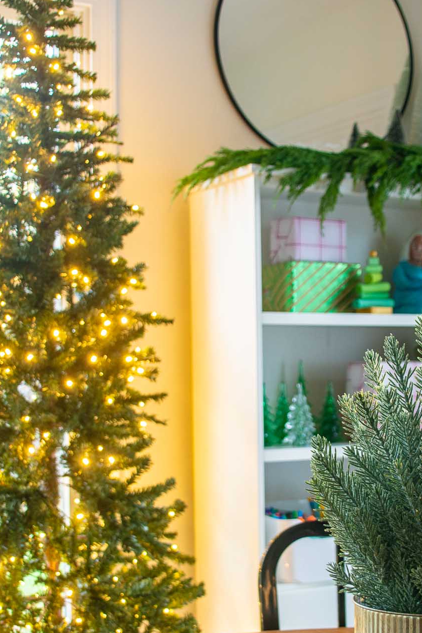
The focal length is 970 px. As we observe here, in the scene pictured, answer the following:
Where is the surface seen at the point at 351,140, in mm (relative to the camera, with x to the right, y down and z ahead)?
(416, -518, 2881)

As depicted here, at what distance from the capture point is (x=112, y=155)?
2418 millimetres

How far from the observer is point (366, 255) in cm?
320

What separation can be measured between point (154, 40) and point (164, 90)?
0.15m

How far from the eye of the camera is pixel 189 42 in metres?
2.99

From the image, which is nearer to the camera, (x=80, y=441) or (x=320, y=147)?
(x=80, y=441)

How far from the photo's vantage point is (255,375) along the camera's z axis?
2517mm

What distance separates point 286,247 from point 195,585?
0.98 metres

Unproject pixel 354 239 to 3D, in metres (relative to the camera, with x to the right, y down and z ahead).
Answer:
(0.47, -0.25, 3.17)

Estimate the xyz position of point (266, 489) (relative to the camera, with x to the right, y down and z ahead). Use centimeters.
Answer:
(17, 52, 293)

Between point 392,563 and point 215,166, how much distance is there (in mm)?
1949

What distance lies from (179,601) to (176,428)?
719 millimetres

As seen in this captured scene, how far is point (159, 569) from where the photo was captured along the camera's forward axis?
2212mm

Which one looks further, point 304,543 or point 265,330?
point 265,330

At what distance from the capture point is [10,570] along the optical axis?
211 centimetres

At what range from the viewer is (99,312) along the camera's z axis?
226cm

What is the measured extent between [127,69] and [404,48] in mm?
1010

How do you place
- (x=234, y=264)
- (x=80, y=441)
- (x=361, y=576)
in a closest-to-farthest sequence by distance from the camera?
(x=361, y=576) < (x=80, y=441) < (x=234, y=264)

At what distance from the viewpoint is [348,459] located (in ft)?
2.81

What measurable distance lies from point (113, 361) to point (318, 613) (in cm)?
93

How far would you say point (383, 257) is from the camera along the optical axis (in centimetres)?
322

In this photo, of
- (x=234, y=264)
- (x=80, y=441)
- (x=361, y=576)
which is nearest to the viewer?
(x=361, y=576)
